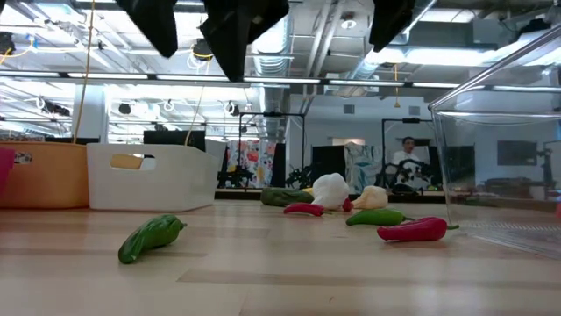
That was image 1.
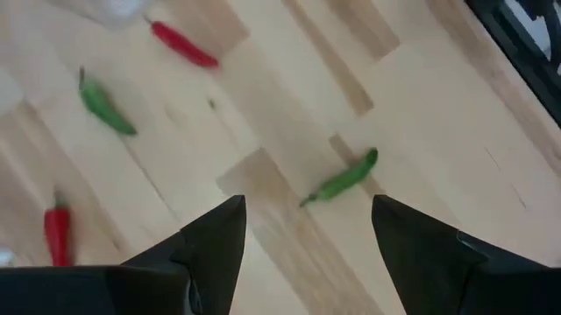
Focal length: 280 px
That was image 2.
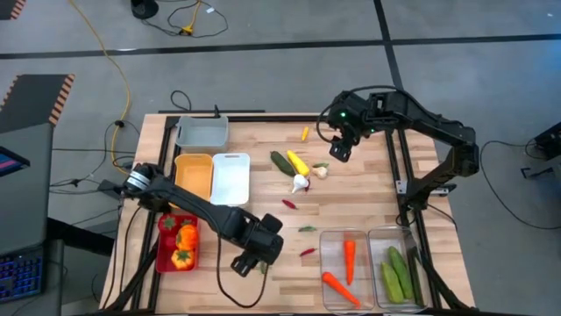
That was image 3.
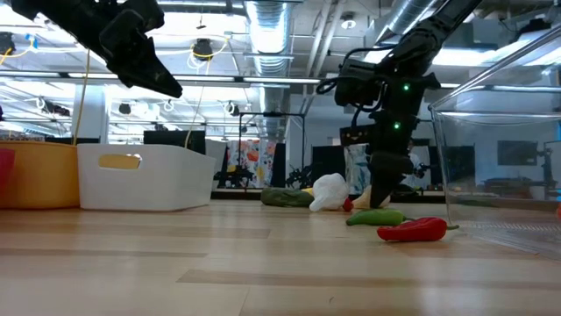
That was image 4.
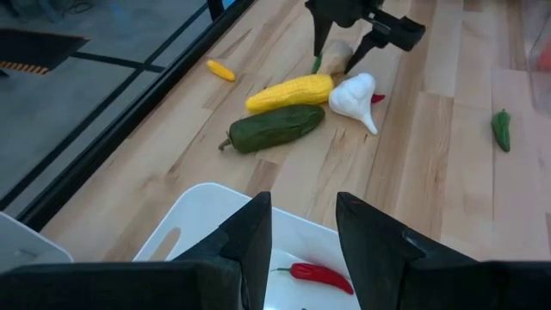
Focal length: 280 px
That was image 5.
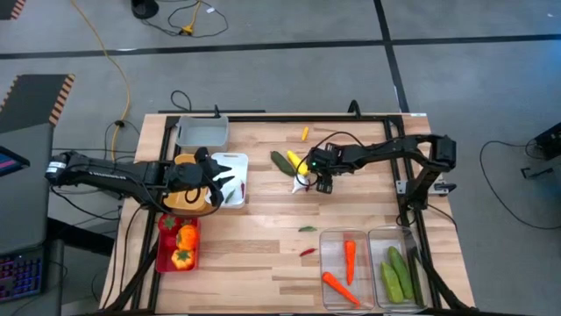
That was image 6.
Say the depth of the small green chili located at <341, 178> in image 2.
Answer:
210 millimetres.
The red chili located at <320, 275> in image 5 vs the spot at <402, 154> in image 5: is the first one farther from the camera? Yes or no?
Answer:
No.
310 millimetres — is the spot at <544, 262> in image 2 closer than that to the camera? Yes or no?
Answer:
Yes.
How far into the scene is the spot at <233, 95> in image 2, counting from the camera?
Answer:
220 millimetres.
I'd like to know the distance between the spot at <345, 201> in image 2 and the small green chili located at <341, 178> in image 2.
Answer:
20 millimetres.
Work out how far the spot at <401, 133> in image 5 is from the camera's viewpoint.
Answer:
343 millimetres.
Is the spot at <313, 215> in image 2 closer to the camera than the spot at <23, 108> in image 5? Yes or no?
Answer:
Yes.
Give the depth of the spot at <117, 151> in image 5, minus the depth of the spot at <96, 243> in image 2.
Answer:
149 millimetres.
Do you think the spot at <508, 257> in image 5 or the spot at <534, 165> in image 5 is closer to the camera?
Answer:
The spot at <508, 257> in image 5.
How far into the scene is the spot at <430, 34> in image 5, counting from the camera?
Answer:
461 millimetres.
